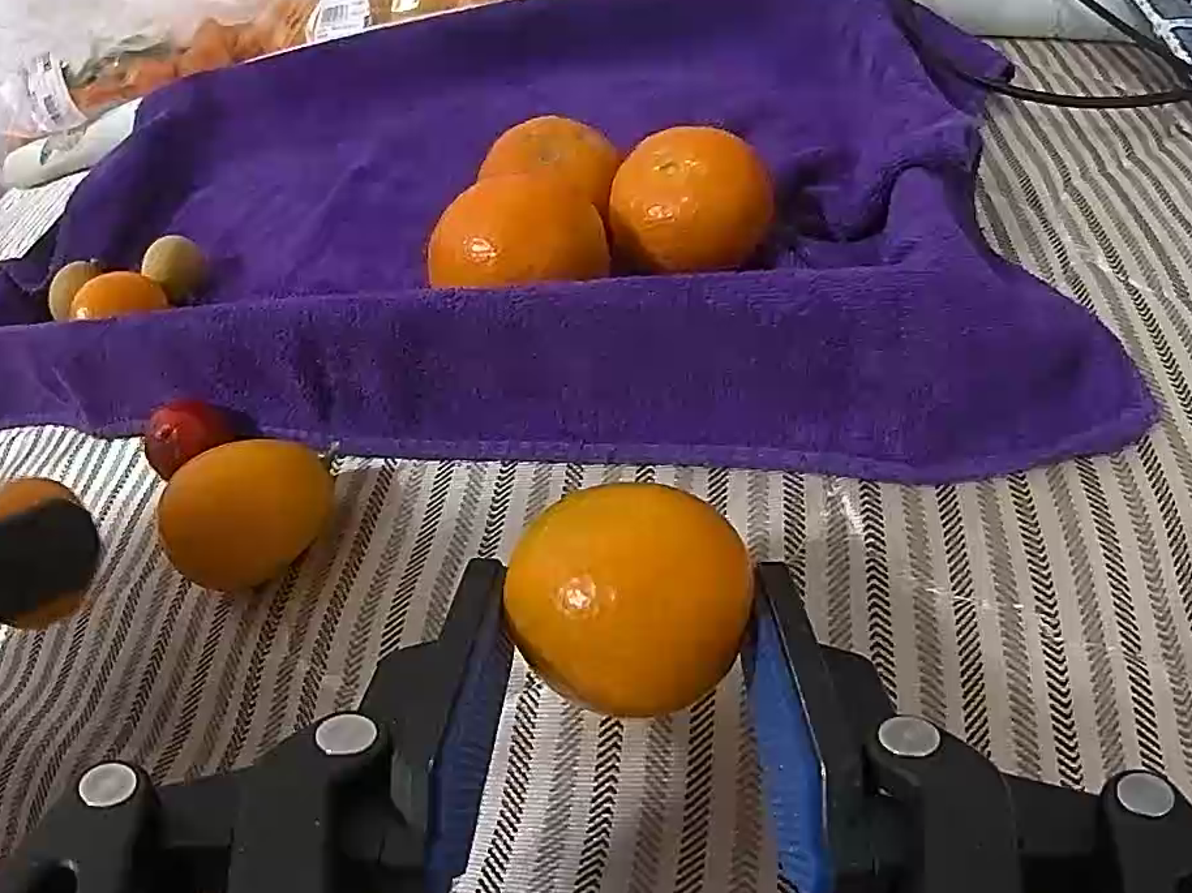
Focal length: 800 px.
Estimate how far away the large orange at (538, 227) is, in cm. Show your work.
Real span ≈ 4.0 cm
Edge pixels: (430, 236), (601, 222)
Span in pixels = sqrt((601 - 430)^2 + (236 - 222)^2) = 172 px
Depth = focal length * real span / span in pixels = 800 * 4.0 / 172 = 18.6 cm
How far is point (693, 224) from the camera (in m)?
0.186
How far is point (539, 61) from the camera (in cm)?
32.1
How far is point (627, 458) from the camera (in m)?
0.174
